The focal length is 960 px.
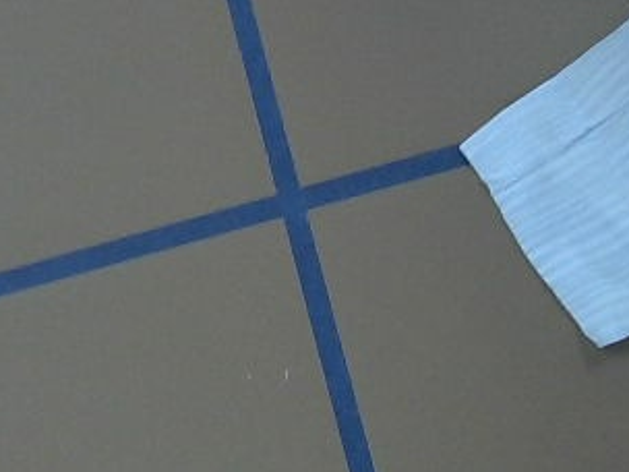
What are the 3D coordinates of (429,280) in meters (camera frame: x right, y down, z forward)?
(0.048, 0.018, 0.397)

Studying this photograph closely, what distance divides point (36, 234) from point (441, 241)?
171mm

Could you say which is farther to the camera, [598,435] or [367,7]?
[367,7]

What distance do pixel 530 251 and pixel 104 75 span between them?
19.6 cm

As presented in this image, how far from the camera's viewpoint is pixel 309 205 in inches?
15.93

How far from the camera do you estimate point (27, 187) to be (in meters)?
0.414

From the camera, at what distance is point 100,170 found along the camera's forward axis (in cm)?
41.3

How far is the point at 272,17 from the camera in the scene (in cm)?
41.6

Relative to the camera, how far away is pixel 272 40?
0.414m

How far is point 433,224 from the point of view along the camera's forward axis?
1.313 ft

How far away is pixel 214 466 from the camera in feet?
1.294

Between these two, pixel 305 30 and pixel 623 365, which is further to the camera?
pixel 305 30

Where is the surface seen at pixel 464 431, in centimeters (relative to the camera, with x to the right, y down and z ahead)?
(6.1, 8.0, 38.9)

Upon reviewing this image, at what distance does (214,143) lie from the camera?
411 mm

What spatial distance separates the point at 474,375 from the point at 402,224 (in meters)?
0.069

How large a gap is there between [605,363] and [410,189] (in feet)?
0.350

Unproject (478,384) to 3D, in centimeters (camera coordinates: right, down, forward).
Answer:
(6.7, 6.1, 39.1)

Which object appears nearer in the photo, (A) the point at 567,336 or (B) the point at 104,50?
(A) the point at 567,336

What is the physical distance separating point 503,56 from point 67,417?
0.777 ft

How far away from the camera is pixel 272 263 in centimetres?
40.3

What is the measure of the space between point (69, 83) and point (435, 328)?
0.188 meters
